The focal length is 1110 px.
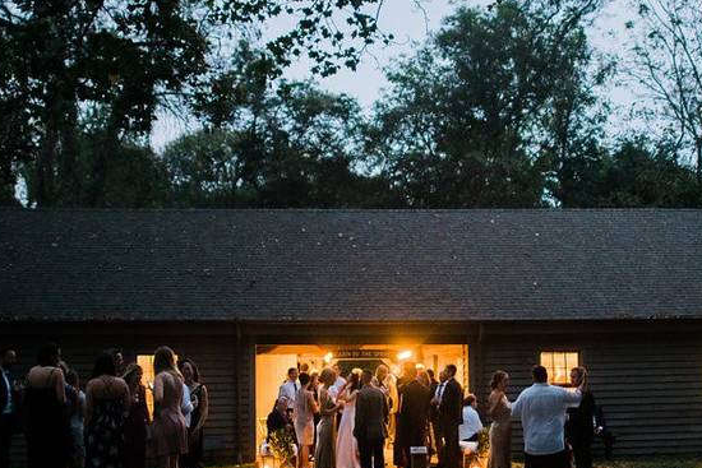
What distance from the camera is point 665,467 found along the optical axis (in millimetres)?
20126

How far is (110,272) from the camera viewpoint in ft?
79.0

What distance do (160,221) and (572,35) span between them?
2722cm

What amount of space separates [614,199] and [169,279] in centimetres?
2384

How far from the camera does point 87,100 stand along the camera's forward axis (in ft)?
36.3

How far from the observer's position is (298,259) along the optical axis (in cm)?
2492

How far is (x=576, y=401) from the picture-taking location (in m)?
13.6

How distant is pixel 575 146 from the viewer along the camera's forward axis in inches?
1876

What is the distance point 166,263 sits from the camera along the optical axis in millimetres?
24590

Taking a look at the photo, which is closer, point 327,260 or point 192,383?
point 192,383

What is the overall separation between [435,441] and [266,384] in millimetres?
5749

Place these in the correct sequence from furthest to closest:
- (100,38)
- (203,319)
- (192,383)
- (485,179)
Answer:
(485,179) → (203,319) → (192,383) → (100,38)

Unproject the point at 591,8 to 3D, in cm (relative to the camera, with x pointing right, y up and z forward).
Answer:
(1067, 1004, 4869)

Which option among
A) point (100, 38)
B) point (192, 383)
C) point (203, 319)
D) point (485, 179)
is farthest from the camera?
point (485, 179)

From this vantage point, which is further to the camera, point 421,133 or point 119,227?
point 421,133

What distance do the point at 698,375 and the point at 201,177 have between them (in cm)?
3058

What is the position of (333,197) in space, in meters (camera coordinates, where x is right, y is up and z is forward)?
(-0.71, 1.54, 46.40)

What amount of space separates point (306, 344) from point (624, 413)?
681 centimetres

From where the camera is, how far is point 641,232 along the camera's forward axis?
2661 centimetres

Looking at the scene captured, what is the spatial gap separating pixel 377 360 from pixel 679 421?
257 inches

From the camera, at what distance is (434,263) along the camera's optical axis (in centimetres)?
2489

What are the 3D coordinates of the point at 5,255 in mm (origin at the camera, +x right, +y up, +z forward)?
(-7422, -464, 24581)

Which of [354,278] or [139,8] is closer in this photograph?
[139,8]
